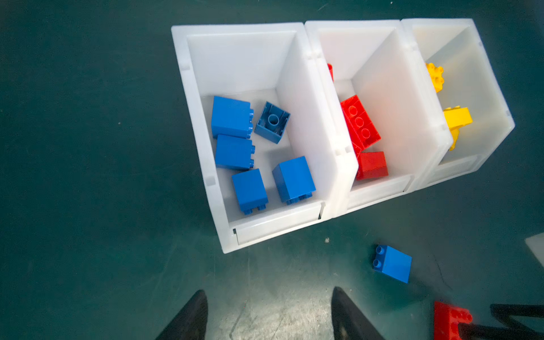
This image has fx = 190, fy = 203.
Q1. Suppose a robot drags the blue lego at 391,262 a little to the left. Relative to the image, is that toward the centre or away from the centre?
A1. toward the centre

Q2. Sweeping the gripper from the image's right edge toward its left edge, which object does it meet first, the small blue brick at 271,126 or the blue lego at 391,262?
A2. the blue lego

Q3. Sweeping upward from the bottom border of the picture, would the blue lego at 391,262 be reached after the small blue brick at 271,126?
A3. no

